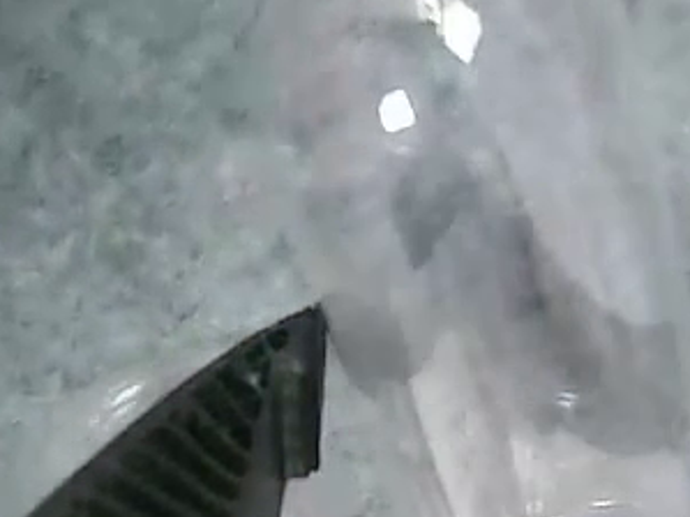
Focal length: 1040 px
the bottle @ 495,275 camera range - 13.7 centimetres
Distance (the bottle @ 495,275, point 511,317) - 0.6 centimetres
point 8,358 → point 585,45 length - 9.2 centimetres
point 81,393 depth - 15.7 centimetres
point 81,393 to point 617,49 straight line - 9.0 centimetres
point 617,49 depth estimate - 12.9 centimetres
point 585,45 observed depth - 12.9 centimetres
